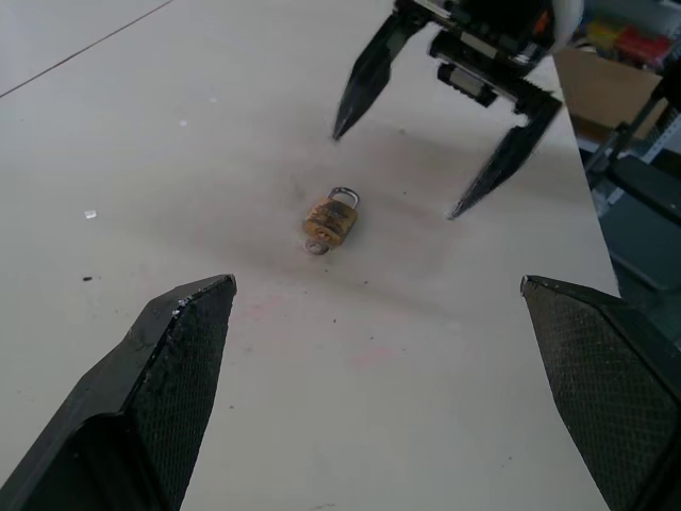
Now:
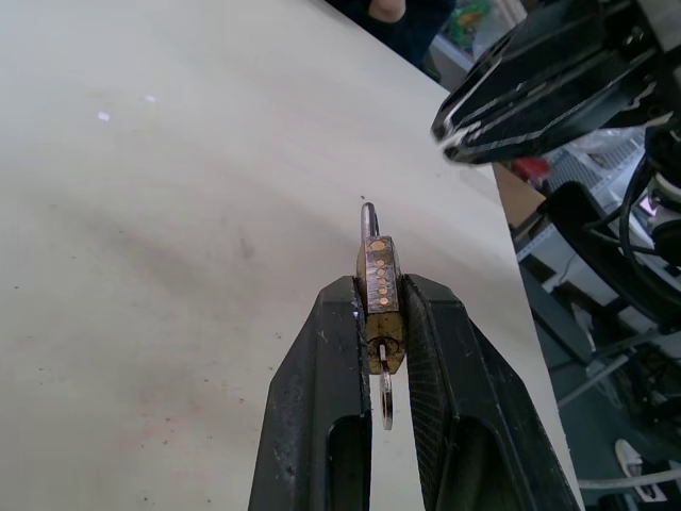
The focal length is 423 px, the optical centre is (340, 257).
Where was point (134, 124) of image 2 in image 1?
[203, 121]
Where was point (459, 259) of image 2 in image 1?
hidden
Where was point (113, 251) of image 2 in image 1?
[204, 209]
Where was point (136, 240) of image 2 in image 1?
[218, 199]
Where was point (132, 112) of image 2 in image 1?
[200, 112]
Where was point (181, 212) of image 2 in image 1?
[246, 175]
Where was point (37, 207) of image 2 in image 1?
[153, 191]
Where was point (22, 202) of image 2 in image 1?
[144, 190]
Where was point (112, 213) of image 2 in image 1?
[199, 185]
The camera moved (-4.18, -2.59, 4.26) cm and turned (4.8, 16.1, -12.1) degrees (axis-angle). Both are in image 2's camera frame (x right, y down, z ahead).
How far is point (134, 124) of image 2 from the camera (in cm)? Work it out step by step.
Match in image 1: (203, 121)
Lens distortion: small
With the camera's turn undone = (203, 121) rotated by (-4.8, -16.1, 12.1) degrees = (95, 102)
Disparity in x = 95 - 134 = -39 px
Pixels from centre = 95 - 340 = -245 px
Depth = (focal length · move right - pixels from centre · move ahead) / disparity = (423 · (-4.18) - (-245) · 4.26) / (-39) = (-1768.14 - (-1043.7)) / (-39) = -724.44 / (-39) = 18.6 cm
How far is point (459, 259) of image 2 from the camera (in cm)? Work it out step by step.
Match in image 1: hidden, so can't triangulate
Depth by eye ≈ 29.7 cm
